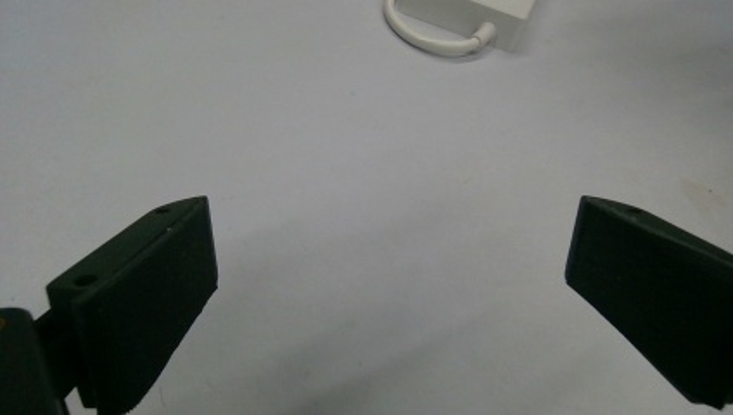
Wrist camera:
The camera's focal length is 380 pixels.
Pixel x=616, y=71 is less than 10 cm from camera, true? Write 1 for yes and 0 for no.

0

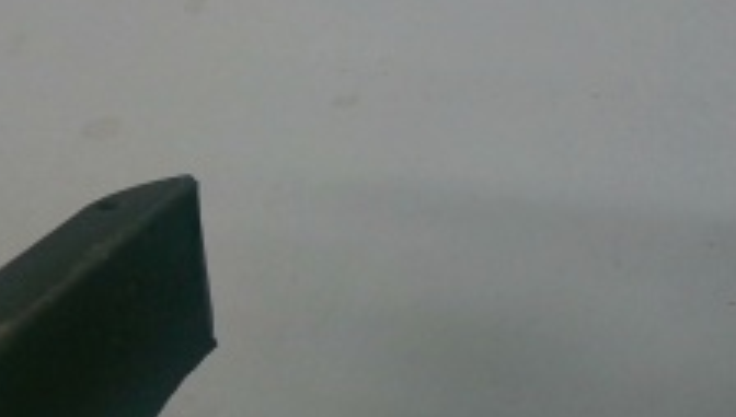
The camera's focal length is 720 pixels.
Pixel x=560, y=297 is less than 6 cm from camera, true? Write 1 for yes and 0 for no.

0

